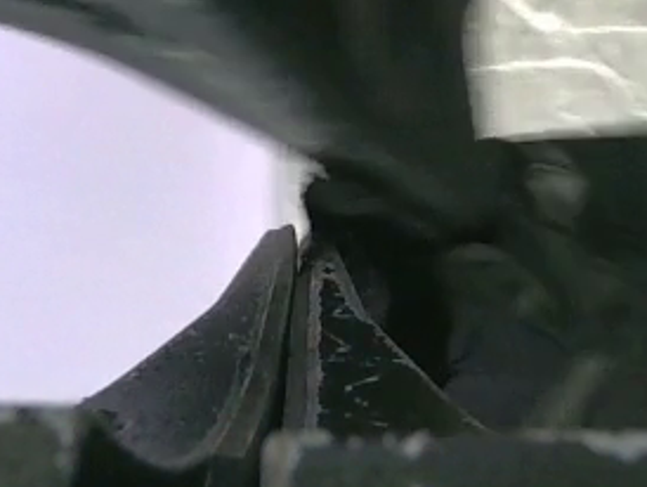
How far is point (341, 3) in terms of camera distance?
0.13 meters

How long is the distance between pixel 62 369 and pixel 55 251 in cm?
8.5

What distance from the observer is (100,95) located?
72.2 cm

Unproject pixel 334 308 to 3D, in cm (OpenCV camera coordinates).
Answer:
(0.1, 0.8, 11.2)

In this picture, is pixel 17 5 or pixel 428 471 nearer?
pixel 428 471

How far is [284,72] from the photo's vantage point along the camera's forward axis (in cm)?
12.2

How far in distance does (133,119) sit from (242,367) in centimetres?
67.3

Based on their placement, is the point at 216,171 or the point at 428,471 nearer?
the point at 428,471

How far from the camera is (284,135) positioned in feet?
0.44

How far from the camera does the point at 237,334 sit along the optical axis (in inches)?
4.04

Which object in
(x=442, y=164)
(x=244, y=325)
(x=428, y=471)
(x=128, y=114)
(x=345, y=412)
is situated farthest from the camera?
(x=128, y=114)

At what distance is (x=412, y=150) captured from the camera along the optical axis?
143mm

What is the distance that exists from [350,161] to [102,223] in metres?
0.60

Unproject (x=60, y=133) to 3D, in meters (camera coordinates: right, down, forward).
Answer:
(-0.199, -0.083, 0.697)

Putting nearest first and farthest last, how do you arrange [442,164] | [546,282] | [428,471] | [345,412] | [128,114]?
1. [428,471]
2. [345,412]
3. [442,164]
4. [546,282]
5. [128,114]

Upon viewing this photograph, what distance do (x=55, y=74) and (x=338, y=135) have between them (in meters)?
0.61

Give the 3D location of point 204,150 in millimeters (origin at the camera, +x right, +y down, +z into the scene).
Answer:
(-101, -80, 782)

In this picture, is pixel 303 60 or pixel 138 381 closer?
pixel 138 381

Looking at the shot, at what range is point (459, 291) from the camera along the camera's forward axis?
16.2cm

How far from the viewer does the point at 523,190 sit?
6.61 inches

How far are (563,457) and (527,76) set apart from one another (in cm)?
57.0

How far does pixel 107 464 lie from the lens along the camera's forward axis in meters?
0.04

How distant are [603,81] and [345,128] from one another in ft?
1.44
